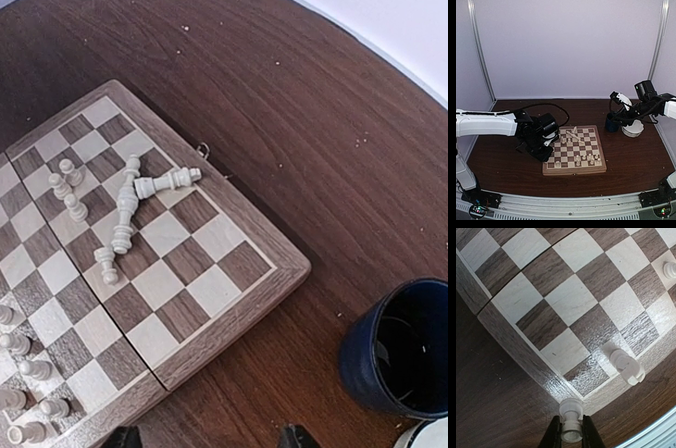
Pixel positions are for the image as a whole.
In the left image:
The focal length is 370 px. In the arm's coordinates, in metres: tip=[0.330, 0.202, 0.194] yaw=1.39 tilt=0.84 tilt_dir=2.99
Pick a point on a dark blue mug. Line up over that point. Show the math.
Dark blue mug: at (416, 350)
Spot straight below the gripper: (219, 421)
Gap right in the picture ≈ 0.160 m
Gap up in the picture ≈ 0.040 m
Picture right, in the arm's axes = (cos(yaw), sin(yaw)) = (cos(1.39), sin(1.39)) = (0.180, 0.984)
Picture up, in the arm's axes = (-sin(yaw), cos(yaw)) = (-0.984, 0.180)
Move = gap right × picture right + gap up × picture up = 0.160 × (0.180, 0.984) + 0.040 × (-0.984, 0.180) = (-0.011, 0.165) m
New position = tip + move = (0.330, 0.202) + (-0.011, 0.165) = (0.319, 0.367) m
Length of the move = √((-0.011)² + 0.165²) = 0.165 m
Lined up before the move (within 0.02 m)? 0.165 ≥ 0.02, so no
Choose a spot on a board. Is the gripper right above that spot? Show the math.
Board: at (225, 344)
Spot straight below the gripper: (219, 421)
Gap right in the picture ≈ 0.006 m
Gap up in the picture ≈ 0.056 m
Picture right, in the arm's axes = (cos(yaw), sin(yaw)) = (cos(1.39), sin(1.39)) = (0.180, 0.984)
Picture up, in the arm's axes = (-sin(yaw), cos(yaw)) = (-0.984, 0.180)
Move = gap right × picture right + gap up × picture up = 0.006 × (0.180, 0.984) + 0.056 × (-0.984, 0.180) = (-0.054, 0.016) m
New position = tip + move = (0.330, 0.202) + (-0.054, 0.016) = (0.276, 0.218) m
Length of the move = √((-0.054)² + 0.016²) = 0.056 m
Lined up (within 0.02 m)? 0.056 ≥ 0.02, so no
